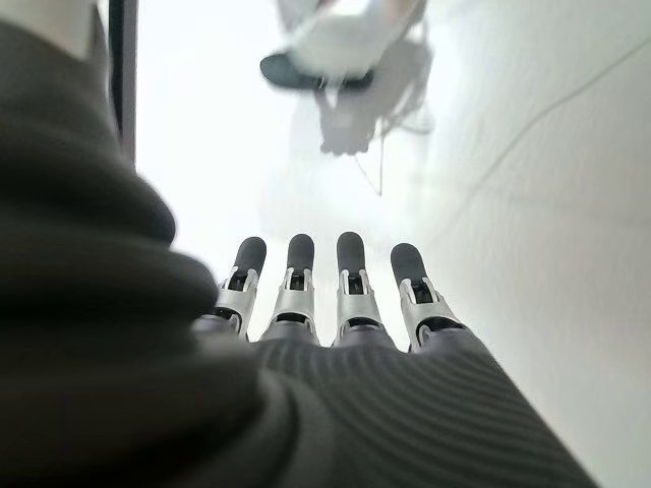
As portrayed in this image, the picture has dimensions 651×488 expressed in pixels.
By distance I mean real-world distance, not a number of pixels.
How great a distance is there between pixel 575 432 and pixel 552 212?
429 millimetres

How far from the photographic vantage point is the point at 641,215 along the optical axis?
45.0 centimetres

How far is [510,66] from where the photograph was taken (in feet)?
1.45

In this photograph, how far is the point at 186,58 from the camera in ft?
1.70

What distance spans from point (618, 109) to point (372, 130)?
1.152 ft

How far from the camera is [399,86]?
0.47 m

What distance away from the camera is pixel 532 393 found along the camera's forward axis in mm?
551

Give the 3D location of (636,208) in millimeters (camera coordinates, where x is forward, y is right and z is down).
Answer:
(449, 514, -57)

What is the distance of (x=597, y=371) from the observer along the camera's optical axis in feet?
1.70

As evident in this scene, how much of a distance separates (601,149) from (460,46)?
0.26 metres

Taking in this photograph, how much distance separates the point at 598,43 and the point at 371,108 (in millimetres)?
324

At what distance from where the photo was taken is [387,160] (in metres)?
0.50

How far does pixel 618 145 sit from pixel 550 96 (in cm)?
12.7

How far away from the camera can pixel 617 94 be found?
16.60 inches

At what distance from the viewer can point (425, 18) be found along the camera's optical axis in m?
0.45

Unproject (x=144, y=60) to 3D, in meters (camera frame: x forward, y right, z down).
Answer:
(0.529, -0.270, -0.325)

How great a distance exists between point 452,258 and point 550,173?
0.622 ft

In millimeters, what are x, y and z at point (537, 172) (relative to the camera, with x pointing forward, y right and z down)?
(463, 366, -114)
